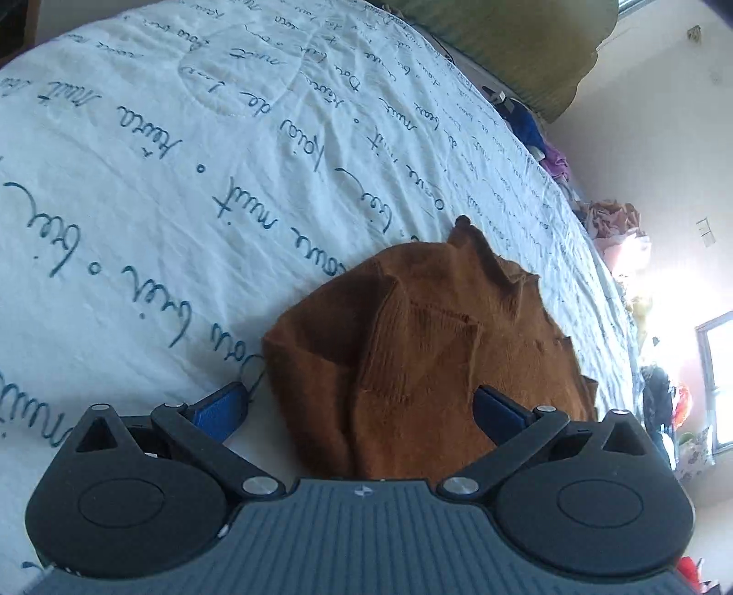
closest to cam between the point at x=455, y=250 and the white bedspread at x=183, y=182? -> the white bedspread at x=183, y=182
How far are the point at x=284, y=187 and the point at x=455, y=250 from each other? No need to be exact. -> about 6 in
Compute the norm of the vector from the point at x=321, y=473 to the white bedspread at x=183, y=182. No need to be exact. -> about 6 in
